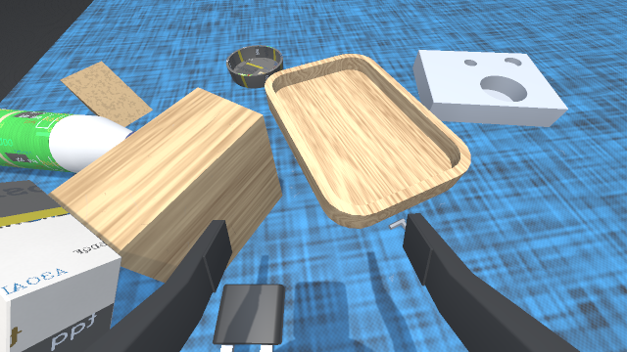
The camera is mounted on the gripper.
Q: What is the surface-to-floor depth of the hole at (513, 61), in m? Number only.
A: 0.005
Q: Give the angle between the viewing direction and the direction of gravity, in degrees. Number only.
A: 35
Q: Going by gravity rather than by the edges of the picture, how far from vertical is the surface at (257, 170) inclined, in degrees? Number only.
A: 0
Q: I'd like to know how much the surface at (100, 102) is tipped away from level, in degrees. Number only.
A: 33
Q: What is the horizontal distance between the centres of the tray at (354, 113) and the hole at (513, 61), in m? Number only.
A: 0.202
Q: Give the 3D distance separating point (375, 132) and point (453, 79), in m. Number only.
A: 0.106
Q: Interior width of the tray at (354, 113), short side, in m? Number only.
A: 0.113
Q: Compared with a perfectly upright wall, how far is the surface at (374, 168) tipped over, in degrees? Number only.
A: 90
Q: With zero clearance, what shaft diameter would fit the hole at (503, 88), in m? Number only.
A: 0.043
